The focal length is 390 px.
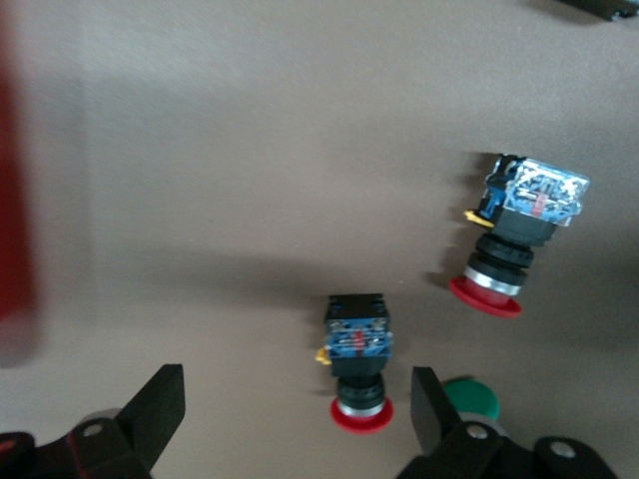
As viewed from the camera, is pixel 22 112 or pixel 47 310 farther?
pixel 47 310

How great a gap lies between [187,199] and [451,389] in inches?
7.79

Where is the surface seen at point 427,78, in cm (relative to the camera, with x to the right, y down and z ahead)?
(5.2, -8.2, 19.0)

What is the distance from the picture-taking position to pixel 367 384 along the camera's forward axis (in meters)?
0.22

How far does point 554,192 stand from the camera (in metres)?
0.18

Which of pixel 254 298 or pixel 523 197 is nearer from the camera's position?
pixel 523 197

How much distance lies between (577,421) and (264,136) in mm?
271

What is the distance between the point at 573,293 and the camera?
22.6cm

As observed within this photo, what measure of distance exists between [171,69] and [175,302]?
0.13m

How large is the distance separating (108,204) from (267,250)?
9.4 centimetres

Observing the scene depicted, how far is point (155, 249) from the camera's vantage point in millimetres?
229

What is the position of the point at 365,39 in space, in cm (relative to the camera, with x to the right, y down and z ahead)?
(2.1, -9.9, 18.5)

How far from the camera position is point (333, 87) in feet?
0.64

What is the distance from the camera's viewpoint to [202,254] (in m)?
0.23

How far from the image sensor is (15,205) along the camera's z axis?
223 millimetres

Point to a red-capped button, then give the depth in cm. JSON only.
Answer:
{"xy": [359, 355], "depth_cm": 21.4}

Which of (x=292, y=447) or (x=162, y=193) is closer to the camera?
(x=162, y=193)

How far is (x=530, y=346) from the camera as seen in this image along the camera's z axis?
23.9 centimetres
